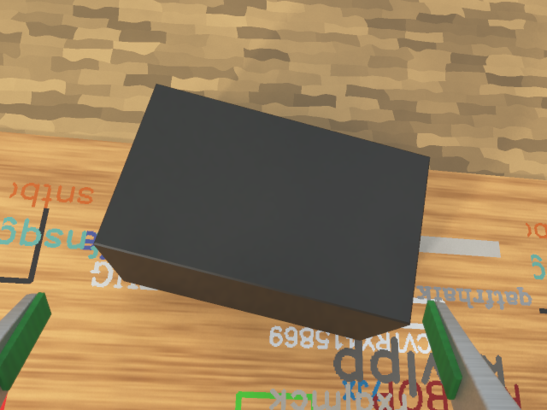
Operator: Is it pixel (73,120) or the box at (267,216) that's closer to the camera? Reply in plain English.
Robot: The box at (267,216) is closer to the camera.
Operator: Between pixel (131,95) and pixel (63,334), which is nearer the lens? Reply in plain English.
Robot: I'd say pixel (63,334).
Operator: Distance from camera to pixel (120,352): does it exceed 0.48 meters?
Robot: No.
Operator: Would you say pixel (521,293) lies more than 0.2 meters from where the camera is?
Robot: Yes.
Operator: Estimate the distance from the camera to pixel (500,54). Measure in meters. Reply in plain English.
Robot: The depth is 0.388 meters.
Operator: Are the camera and pixel (539,111) more than 0.3 meters apart?
Robot: Yes.
